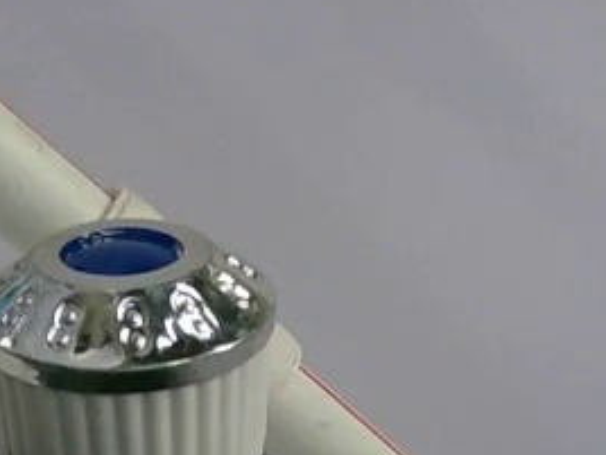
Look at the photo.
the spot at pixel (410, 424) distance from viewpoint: 26 in
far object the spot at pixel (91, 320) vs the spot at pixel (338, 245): the spot at pixel (338, 245)
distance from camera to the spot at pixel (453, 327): 26 in
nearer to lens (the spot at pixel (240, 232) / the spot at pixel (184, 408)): the spot at pixel (184, 408)
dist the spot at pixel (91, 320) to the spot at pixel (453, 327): 23 in
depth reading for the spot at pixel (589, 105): 25 in
